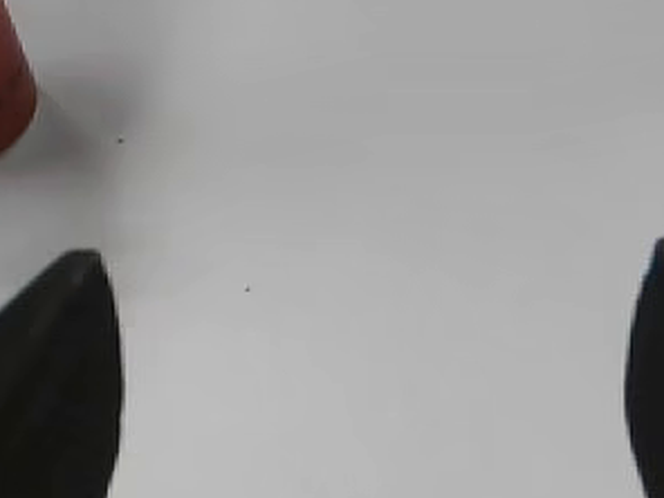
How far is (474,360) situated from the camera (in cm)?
35.1

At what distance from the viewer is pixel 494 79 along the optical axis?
40.4 centimetres

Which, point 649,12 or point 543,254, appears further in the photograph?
point 649,12

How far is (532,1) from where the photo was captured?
0.421 metres

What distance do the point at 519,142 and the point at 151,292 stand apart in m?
0.138

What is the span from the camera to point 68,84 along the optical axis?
1.399 ft

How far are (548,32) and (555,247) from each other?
0.095m

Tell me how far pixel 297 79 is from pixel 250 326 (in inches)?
3.98

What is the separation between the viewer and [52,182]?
1.322 feet

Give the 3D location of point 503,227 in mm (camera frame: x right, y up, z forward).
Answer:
(58, 7, 373)

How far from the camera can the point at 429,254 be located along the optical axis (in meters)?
0.372

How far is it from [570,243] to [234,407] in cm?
12.1

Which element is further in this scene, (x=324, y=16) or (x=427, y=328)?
(x=324, y=16)

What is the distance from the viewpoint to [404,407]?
0.347 m

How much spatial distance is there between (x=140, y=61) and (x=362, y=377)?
159 mm

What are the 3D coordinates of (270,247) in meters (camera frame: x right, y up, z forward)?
(-0.021, 0.001, 0.380)

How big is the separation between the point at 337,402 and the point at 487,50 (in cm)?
14.8

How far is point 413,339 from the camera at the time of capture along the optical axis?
14.05 inches

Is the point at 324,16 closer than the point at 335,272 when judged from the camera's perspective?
No

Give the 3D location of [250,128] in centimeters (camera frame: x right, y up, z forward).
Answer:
(-3.0, 4.4, 40.5)

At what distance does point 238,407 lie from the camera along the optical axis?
13.93 inches
